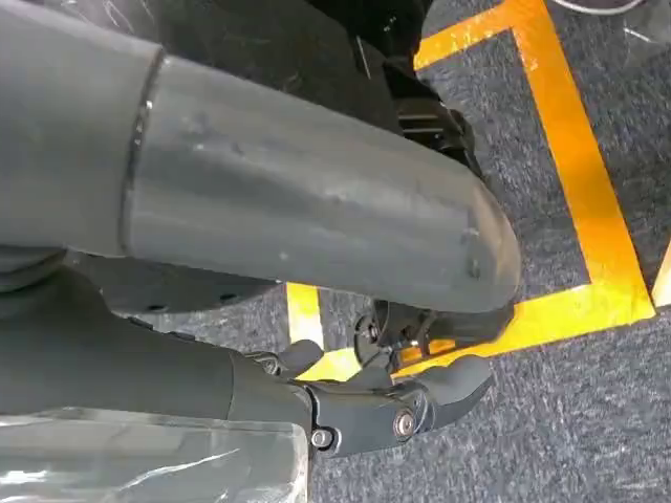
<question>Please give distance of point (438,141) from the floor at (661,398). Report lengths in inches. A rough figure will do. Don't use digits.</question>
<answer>eighteen inches</answer>
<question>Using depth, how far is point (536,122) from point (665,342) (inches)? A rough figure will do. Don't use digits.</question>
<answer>fourteen inches</answer>
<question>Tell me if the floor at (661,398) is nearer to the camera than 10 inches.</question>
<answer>no</answer>
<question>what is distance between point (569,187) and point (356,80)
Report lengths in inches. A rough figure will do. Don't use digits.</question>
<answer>twenty inches</answer>
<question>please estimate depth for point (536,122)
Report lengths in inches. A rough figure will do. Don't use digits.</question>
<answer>twenty-seven inches</answer>
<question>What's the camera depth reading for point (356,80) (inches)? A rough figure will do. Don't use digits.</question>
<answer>nine inches</answer>
